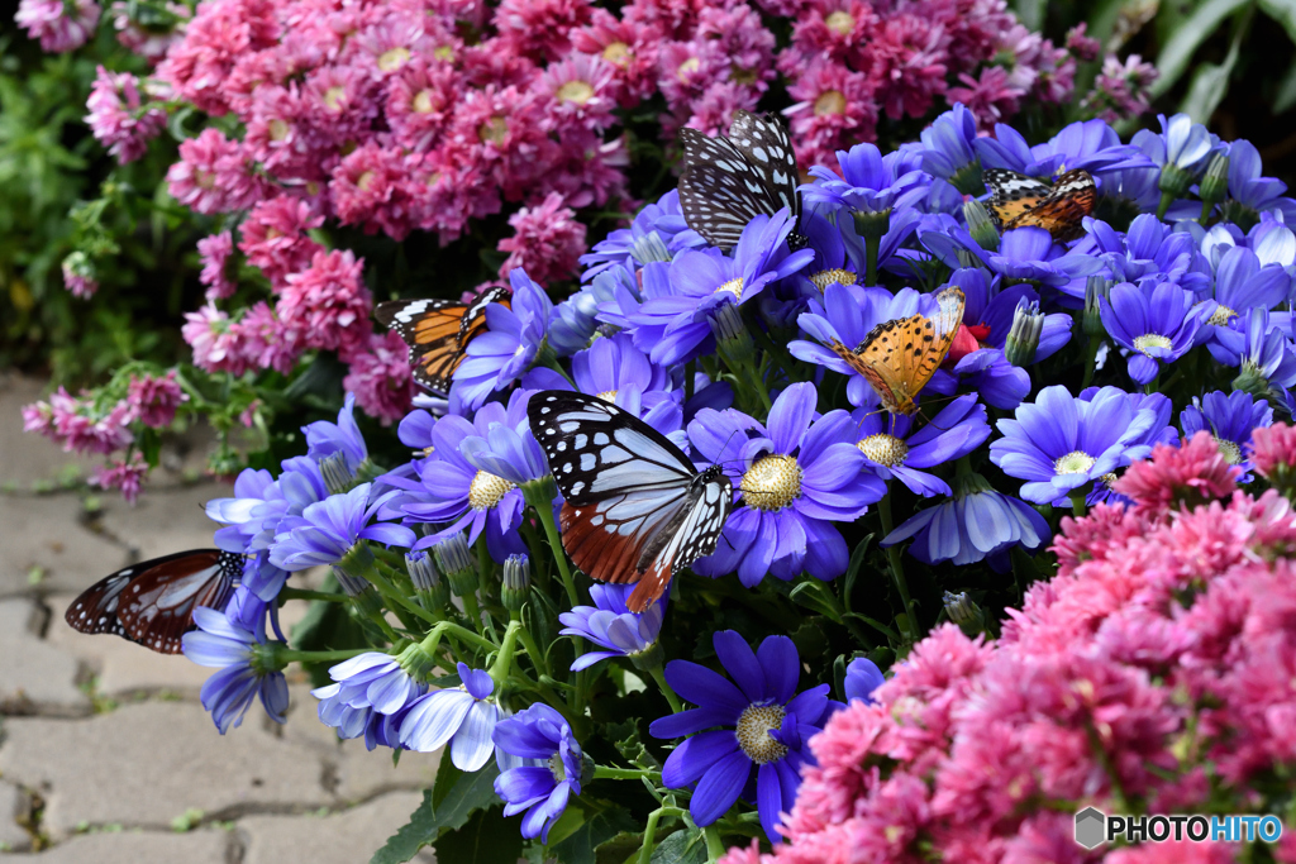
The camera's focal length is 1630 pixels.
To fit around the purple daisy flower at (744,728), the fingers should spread 5.3 centimeters.
